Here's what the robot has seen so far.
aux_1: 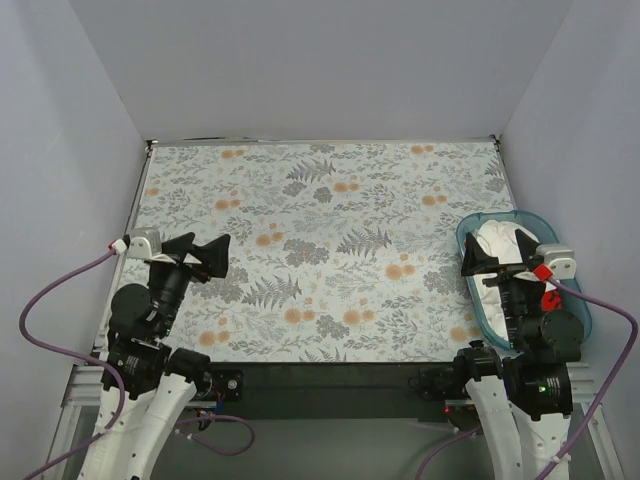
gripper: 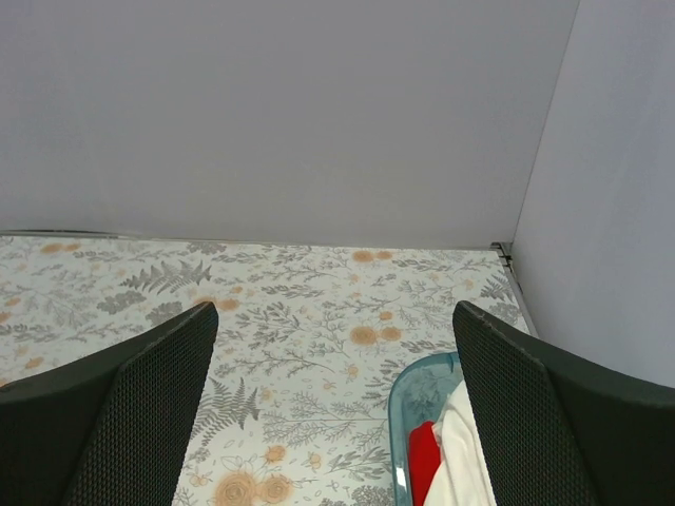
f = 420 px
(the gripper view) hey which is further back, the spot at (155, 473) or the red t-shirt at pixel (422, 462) the red t-shirt at pixel (422, 462)
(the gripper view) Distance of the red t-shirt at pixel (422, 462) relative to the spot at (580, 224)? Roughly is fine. 15 in
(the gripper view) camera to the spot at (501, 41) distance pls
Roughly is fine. 24 in
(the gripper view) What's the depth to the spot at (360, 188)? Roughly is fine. 31 in
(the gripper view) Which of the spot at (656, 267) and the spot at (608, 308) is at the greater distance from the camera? the spot at (608, 308)
